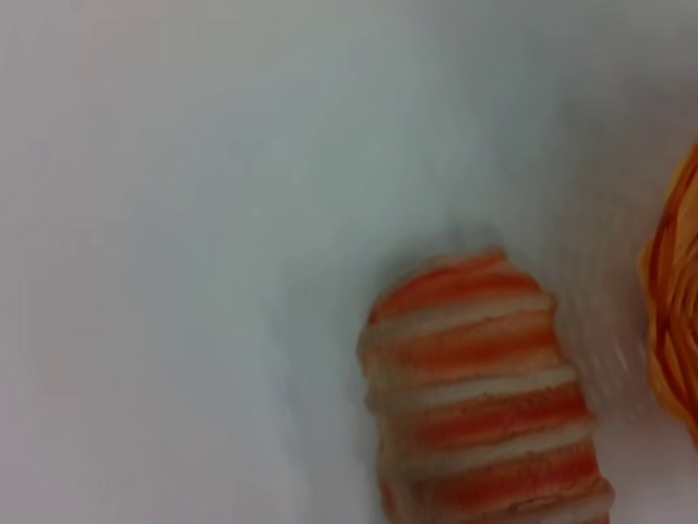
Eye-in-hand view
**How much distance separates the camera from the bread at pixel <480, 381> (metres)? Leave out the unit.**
0.174

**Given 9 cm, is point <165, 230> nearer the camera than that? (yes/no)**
No

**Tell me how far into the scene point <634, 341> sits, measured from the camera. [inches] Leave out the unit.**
8.8

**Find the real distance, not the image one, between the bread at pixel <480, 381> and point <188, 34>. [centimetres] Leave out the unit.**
14.6

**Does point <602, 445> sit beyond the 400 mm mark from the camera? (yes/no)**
No

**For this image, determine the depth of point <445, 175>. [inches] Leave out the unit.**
8.9

